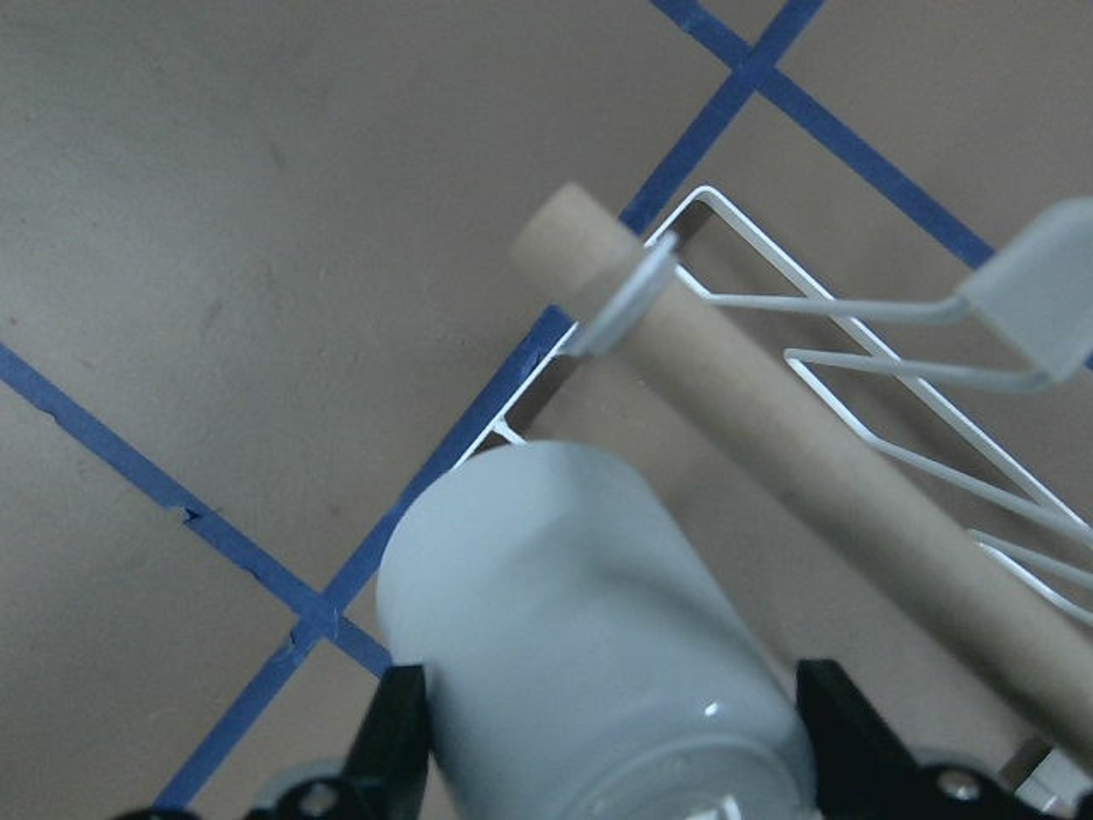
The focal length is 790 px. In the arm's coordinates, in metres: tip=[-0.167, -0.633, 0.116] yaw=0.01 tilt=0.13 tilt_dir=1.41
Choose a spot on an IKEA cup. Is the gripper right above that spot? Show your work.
IKEA cup: pixel (581, 632)
Going straight down, the gripper lands at: (608, 696)
Gap right in the image: about -0.007 m
Gap up in the image: about 0.019 m
Image right, in the arm's axes = (cos(yaw), sin(yaw)) = (cos(0.01), sin(0.01)) = (1.000, 0.010)
Image up, in the arm's axes = (-sin(yaw), cos(yaw)) = (-0.010, 1.000)
Move = gap right * image right + gap up * image up = -0.007 * (1.000, 0.010) + 0.019 * (-0.010, 1.000) = (-0.007, 0.019) m
Goal = tip + move = (-0.167, -0.633) + (-0.007, 0.019) = (-0.174, -0.614) m
Distance to move = sqrt((-0.007)^2 + 0.019^2) = 0.02025 m
Lined up (within 0.02 m)? 0.02025 >= 0.02, so no
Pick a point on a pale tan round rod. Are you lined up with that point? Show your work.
Pale tan round rod: pixel (805, 443)
Going straight down, the gripper lands at: (608, 696)
Gap right in the image: about 0.020 m
Gap up in the image: about 0.052 m
Image right, in the arm's axes = (cos(yaw), sin(yaw)) = (cos(0.01), sin(0.01)) = (1.000, 0.010)
Image up, in the arm's axes = (-sin(yaw), cos(yaw)) = (-0.010, 1.000)
Move = gap right * image right + gap up * image up = 0.020 * (1.000, 0.010) + 0.052 * (-0.010, 1.000) = (0.019, 0.052) m
Goal = tip + move = (-0.167, -0.633) + (0.019, 0.052) = (-0.148, -0.581) m
Distance to move = sqrt(0.019^2 + 0.052^2) = 0.055 m
Lined up (within 0.02 m)? 0.055 >= 0.02, so no
